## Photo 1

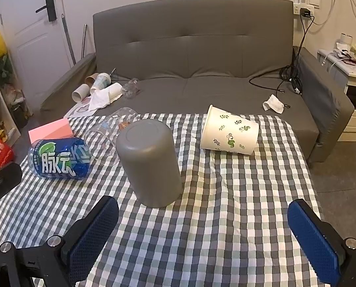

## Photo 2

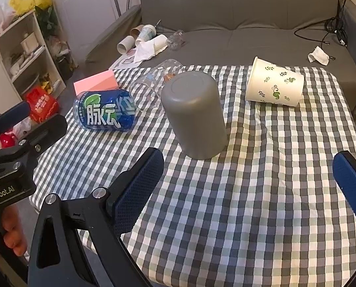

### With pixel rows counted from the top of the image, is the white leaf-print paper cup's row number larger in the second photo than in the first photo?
no

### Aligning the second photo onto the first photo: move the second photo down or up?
down

